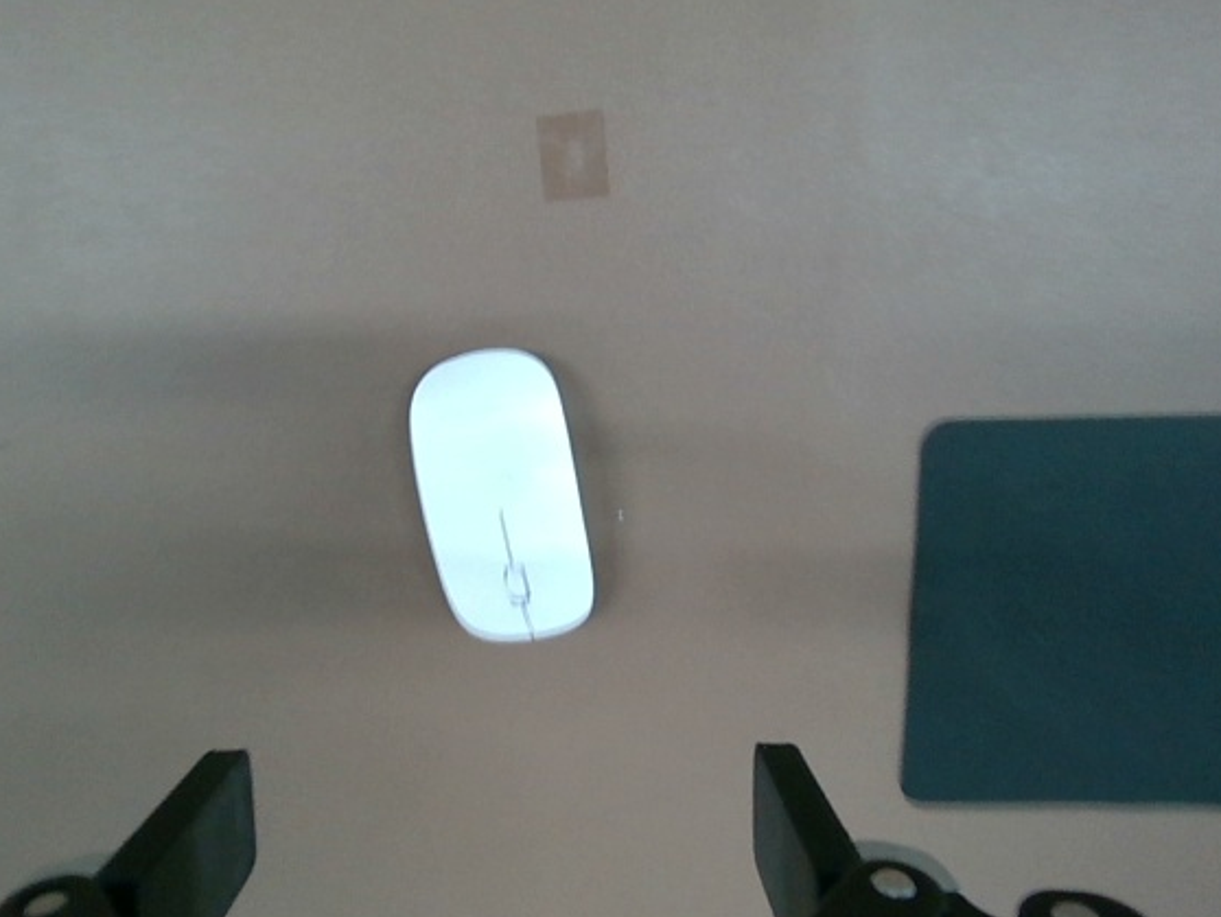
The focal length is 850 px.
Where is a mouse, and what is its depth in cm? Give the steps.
Location: (489, 423)
Edge pixels: (473, 350), (525, 639)
Apparent size = sqrt((525 - 473)^2 + (639 - 350)^2) = 294 px
Physical size: about 11.7 cm
Distance from the camera = focal length * physical size / apparent size = 850 * 11.7 / 294 = 33.8 cm
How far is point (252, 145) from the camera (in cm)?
30.6
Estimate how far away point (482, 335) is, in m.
0.318
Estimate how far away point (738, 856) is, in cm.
36.2
